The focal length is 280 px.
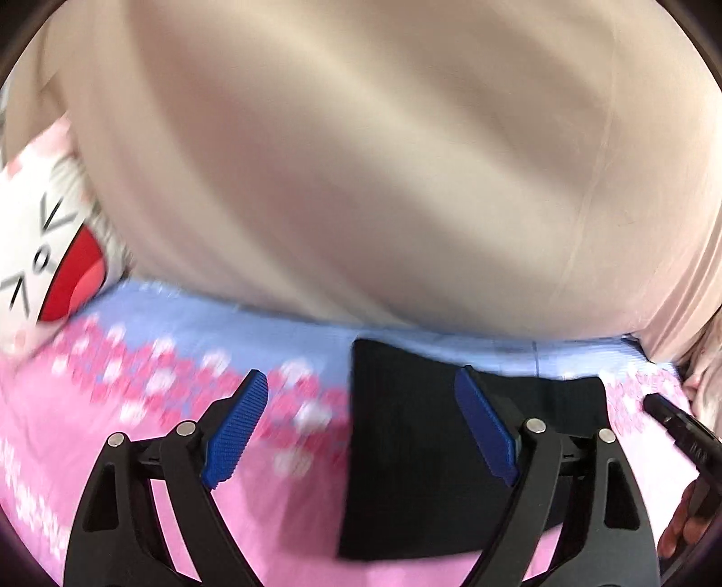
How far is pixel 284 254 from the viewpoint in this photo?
29.0cm

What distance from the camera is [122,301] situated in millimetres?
362

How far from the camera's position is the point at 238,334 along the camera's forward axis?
0.356 metres

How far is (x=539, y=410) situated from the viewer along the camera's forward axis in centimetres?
23.5

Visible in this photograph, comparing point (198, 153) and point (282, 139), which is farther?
point (198, 153)

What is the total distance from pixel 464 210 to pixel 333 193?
103 millimetres

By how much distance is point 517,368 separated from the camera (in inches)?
13.41

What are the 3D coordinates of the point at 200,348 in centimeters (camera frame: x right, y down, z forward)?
(-21.2, 7.2, 32.4)

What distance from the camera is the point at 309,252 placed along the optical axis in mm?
277

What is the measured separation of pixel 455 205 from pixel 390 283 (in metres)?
0.113

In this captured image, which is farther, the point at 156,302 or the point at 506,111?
the point at 156,302

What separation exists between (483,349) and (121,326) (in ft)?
1.832

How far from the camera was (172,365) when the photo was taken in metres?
0.291

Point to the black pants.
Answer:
(406, 457)

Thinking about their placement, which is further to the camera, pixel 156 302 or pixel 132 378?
pixel 156 302

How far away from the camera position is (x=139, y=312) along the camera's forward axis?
0.351 metres

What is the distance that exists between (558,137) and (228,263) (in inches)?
14.35

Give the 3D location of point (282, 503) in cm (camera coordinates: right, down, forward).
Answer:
(-6.7, 18.4, 18.7)
